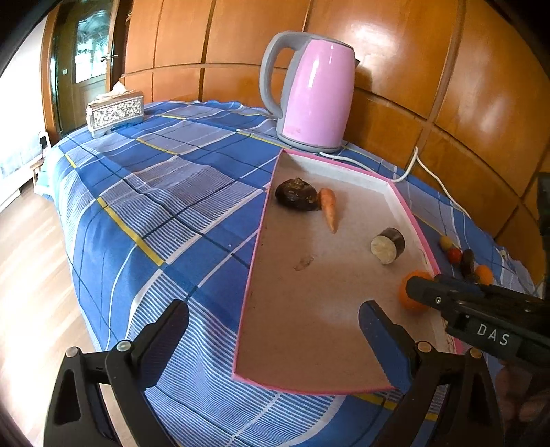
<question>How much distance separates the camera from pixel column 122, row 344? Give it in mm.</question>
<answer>Roughly 62 mm.</answer>
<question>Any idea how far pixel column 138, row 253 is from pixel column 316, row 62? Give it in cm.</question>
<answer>Approximately 40.2 cm.</answer>
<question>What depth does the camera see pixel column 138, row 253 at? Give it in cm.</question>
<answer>About 16.6 cm from the camera.</answer>
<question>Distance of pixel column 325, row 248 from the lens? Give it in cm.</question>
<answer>Roughly 20.7 cm from the viewpoint.</answer>
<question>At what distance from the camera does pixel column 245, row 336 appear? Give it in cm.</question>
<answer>13.5 cm or so.</answer>
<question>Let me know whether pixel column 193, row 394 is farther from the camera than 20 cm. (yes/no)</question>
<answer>no</answer>
